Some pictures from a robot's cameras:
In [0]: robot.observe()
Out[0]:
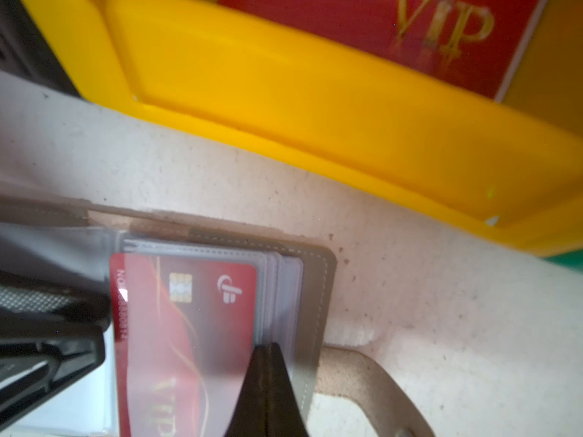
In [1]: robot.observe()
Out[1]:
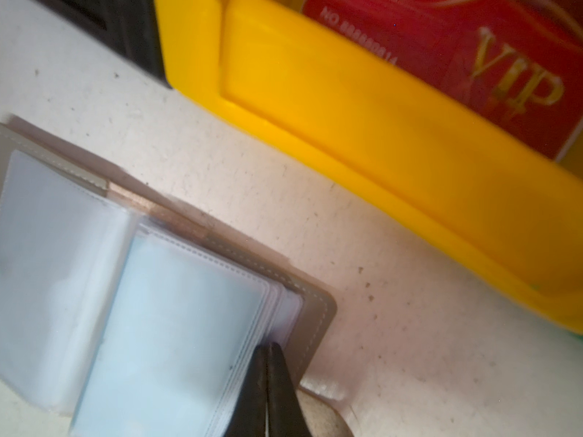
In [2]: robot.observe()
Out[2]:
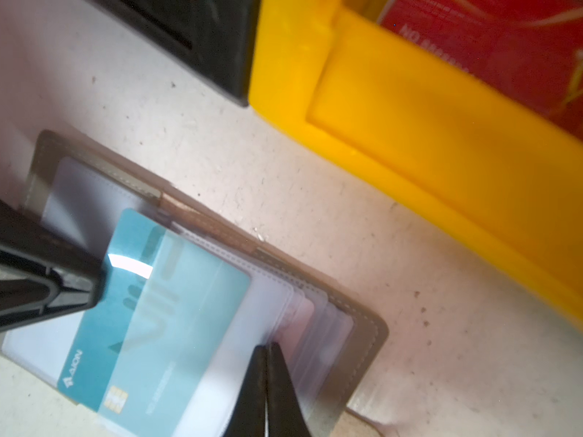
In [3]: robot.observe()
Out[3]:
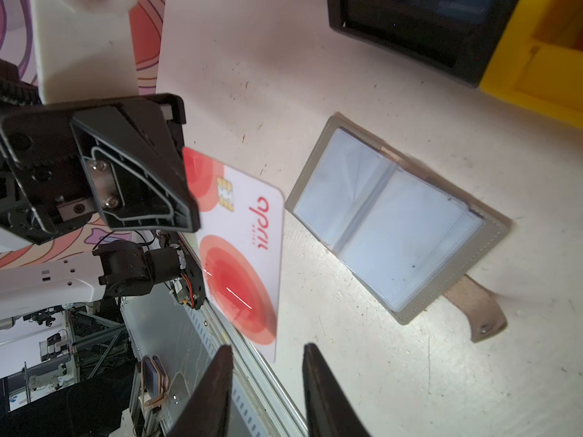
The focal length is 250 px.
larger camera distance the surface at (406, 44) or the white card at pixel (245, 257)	The surface at (406, 44).
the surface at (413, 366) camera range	219 millimetres.
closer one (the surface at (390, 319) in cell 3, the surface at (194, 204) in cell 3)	The surface at (194, 204) in cell 3.
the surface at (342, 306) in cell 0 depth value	104 millimetres.
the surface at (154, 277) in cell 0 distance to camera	87 millimetres.
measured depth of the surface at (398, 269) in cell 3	211 millimetres.
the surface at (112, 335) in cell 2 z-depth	93 millimetres.
